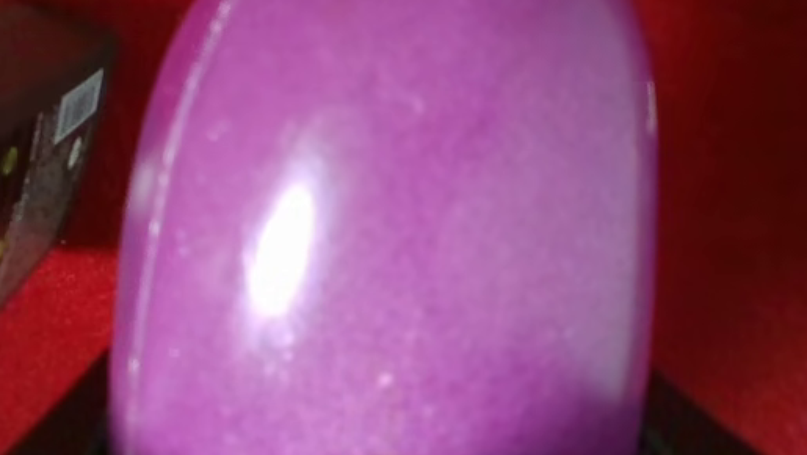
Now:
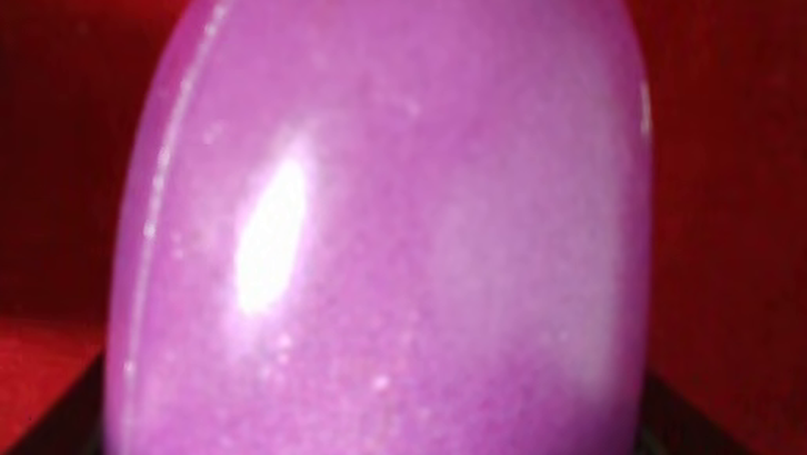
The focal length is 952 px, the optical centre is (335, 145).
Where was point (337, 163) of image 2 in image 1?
moved
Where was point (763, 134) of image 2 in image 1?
[672, 15]
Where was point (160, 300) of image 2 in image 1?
moved
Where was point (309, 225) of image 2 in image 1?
moved
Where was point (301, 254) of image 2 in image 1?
moved
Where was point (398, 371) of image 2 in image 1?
moved
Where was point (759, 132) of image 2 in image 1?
[668, 14]
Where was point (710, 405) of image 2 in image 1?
[670, 221]
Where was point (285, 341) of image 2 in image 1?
moved
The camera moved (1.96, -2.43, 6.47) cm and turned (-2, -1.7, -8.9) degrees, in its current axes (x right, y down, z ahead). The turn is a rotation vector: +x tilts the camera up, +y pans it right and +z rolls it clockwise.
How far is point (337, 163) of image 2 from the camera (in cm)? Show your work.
Same point in image 1: it moved, so can't triangulate
Depth by eye ≈ 6.9 cm
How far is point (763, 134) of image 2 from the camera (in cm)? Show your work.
Same point in image 1: (672, 15)
Lens distortion: small
Without the rotation = (672, 15) rotated by (2, 1.7, 8.9) degrees = (725, 36)
Shift in y = 36 - 134 = -98 px
Pixels from centre = 36 - 145 = -109 px
Depth = (focal length · move down - pixels from centre · move ahead) / shift = (952 · (-2.43) - (-109) · 6.47) / (-98) = (-2313.36 - (-705.23)) / (-98) = -1608.13 / (-98) = 16.4 cm
